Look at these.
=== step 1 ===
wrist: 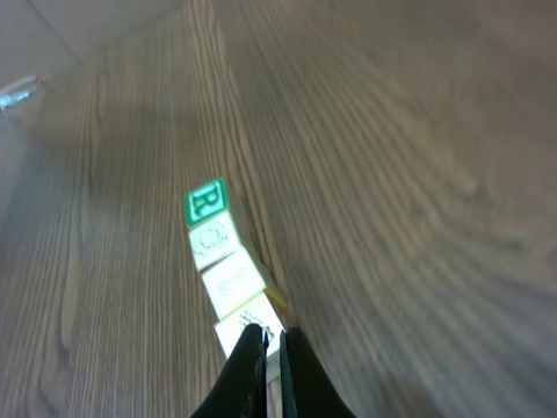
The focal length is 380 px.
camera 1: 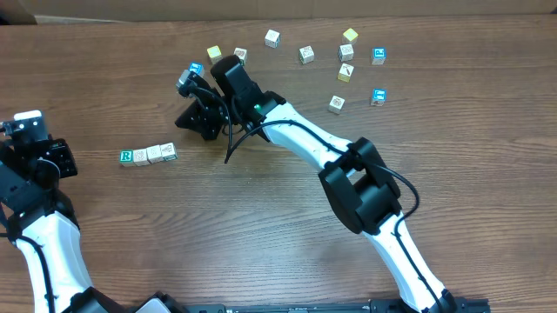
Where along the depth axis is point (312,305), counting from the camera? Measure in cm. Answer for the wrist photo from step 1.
20.7cm
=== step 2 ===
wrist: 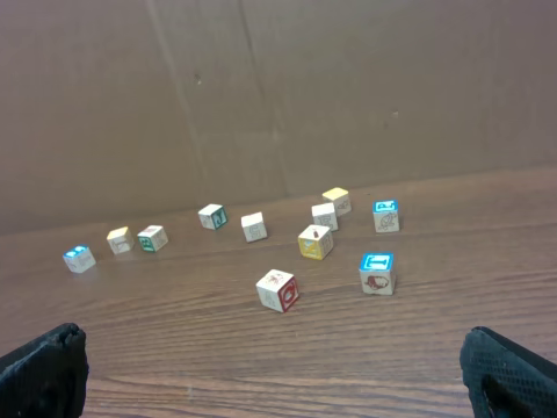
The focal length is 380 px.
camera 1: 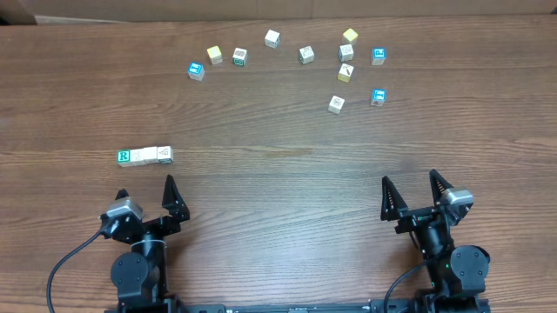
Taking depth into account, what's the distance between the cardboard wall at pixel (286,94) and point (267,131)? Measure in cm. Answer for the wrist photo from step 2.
6.9cm
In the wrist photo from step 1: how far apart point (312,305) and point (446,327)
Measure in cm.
6.8cm
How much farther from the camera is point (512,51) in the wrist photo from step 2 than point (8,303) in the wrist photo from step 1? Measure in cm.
17.4cm
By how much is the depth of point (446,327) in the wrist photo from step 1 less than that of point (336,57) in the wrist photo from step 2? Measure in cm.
36.7cm
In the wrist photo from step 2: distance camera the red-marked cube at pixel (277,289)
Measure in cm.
37.9cm
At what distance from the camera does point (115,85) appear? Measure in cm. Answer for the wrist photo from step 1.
47.5cm
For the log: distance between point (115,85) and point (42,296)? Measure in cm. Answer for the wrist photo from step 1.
28.4cm
